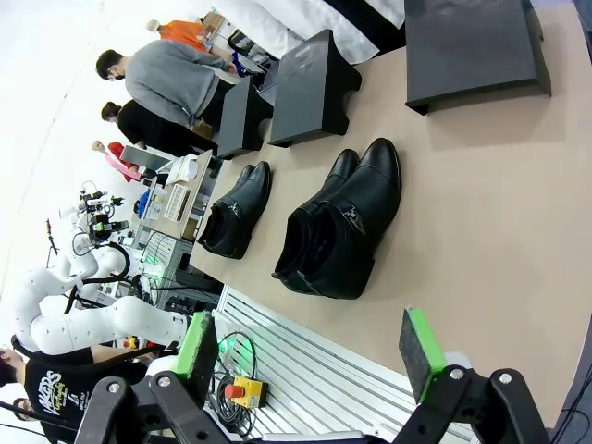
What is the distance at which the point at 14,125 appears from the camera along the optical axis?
10.763ft

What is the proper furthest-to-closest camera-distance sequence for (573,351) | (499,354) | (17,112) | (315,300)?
(17,112) → (315,300) → (499,354) → (573,351)

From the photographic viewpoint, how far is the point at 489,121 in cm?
40.3

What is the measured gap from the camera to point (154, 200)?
9.393 ft

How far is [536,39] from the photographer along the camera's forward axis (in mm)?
310

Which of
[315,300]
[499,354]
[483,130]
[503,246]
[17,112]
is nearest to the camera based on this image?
[499,354]

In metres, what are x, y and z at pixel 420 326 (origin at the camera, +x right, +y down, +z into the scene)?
(0.047, 0.037, 0.118)

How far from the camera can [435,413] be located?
0.256ft

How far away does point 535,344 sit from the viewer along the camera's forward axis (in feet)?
0.898

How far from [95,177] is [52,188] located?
0.704 metres

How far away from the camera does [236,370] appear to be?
38.16 inches

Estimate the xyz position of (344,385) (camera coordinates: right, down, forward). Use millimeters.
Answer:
(97, 319, 630)

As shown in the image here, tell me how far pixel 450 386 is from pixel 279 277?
17.62 inches

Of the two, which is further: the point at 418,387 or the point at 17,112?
the point at 17,112

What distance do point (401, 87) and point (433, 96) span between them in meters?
0.168

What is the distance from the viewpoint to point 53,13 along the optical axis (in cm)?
313.6

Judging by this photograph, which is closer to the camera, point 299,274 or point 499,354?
point 499,354

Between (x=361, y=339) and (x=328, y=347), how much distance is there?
25.4 centimetres

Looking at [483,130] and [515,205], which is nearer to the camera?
[515,205]

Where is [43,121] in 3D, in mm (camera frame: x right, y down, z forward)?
(-3563, -1504, 3572)

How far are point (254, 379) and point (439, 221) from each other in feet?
2.243

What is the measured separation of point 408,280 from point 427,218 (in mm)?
91

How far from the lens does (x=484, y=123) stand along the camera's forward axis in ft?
1.346
